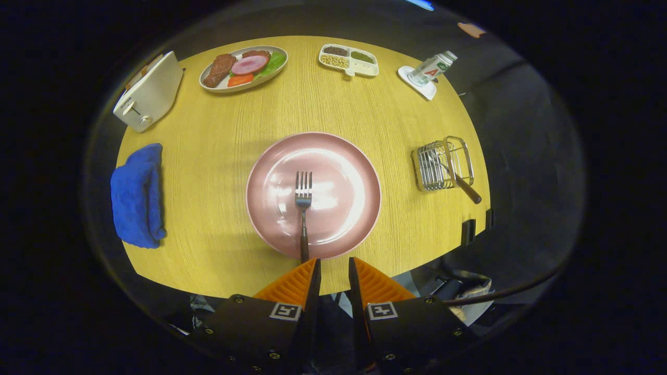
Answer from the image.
The distance from the camera to the fork located at 304,203 is 9.9 inches.
From the viewpoint of this photo, the point at 248,213 is 8.1 inches away.
The actual distance between the point at 399,310 and the fork located at 304,203 is close to 8.4 inches.
Of the two, the point at 328,261 and the point at 399,310, the one nearest the camera is the point at 399,310.
The range from the camera to the point at 214,138 is 9.0 inches.
The point at 431,137 lies at roughly 14.3 inches from the camera.
Taking depth into account, the point at 248,213 and the point at 439,155 are 15.3 inches apart.
